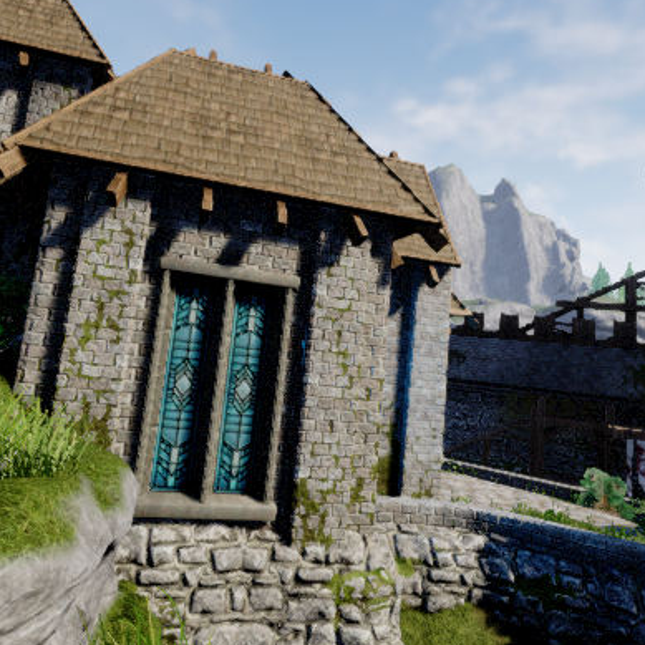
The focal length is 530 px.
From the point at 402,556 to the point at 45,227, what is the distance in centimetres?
860

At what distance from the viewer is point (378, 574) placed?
924cm

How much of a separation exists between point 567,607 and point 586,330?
2486 centimetres

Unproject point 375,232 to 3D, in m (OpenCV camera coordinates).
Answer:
(0.93, -1.67, 9.67)

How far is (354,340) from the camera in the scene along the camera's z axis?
9.25 m

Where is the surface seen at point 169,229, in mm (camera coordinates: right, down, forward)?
(-2517, -1541, 8387)

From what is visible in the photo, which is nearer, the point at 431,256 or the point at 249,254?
the point at 249,254

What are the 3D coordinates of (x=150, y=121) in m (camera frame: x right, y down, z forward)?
(-2.94, -3.42, 8.48)

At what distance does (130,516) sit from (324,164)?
6.52 metres

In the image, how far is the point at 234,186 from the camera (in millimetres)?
8267

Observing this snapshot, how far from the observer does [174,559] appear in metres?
7.96

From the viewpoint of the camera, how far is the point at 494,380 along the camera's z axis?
107 ft

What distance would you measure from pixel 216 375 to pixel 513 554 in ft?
22.2

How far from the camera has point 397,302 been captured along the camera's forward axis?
518 inches

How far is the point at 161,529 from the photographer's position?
8124 mm

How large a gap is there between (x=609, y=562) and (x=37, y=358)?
10.4 m

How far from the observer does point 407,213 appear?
30.9 ft

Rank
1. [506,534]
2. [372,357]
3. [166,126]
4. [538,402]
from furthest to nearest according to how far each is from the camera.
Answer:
1. [538,402]
2. [506,534]
3. [372,357]
4. [166,126]

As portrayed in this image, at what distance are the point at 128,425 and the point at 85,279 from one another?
7.65 feet

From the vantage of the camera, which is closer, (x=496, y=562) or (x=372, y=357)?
(x=372, y=357)

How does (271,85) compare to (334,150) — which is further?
(271,85)

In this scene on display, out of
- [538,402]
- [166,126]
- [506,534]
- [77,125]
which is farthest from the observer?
[538,402]

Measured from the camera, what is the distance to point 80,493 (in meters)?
4.78
